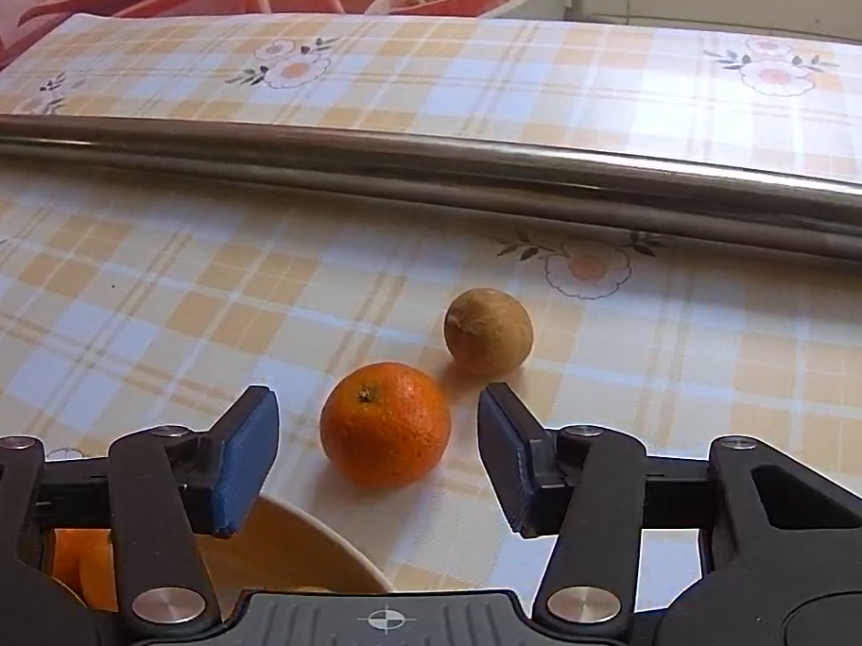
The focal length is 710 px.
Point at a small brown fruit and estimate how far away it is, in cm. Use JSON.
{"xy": [486, 330], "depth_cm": 21.1}
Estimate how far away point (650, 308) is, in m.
0.230
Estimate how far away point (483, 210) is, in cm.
27.4
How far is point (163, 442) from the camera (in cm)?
9.6
